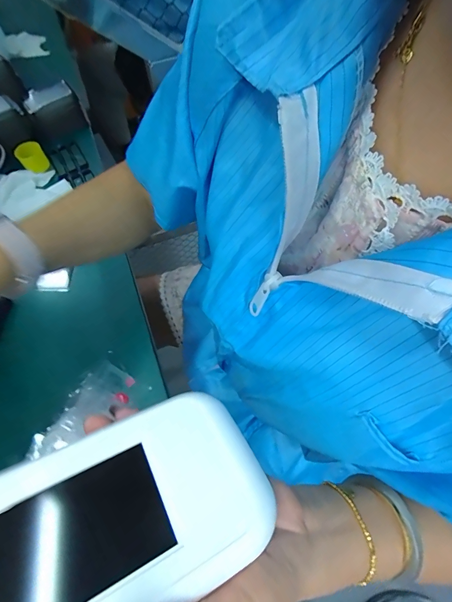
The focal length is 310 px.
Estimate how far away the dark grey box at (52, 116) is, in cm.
54.5
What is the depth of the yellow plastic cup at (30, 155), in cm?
51.7
